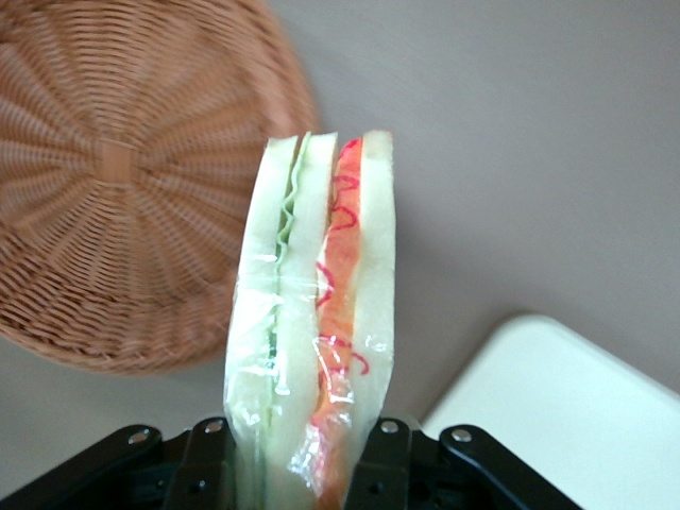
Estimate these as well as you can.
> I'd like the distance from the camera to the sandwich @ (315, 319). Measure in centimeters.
11.4 centimeters
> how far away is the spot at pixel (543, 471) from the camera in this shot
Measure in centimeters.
35.5 centimeters
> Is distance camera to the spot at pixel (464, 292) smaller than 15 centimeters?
No
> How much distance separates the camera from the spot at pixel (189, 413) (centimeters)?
36.6 centimeters
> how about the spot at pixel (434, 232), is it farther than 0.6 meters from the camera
No
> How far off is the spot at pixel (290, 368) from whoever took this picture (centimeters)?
11.0 centimeters
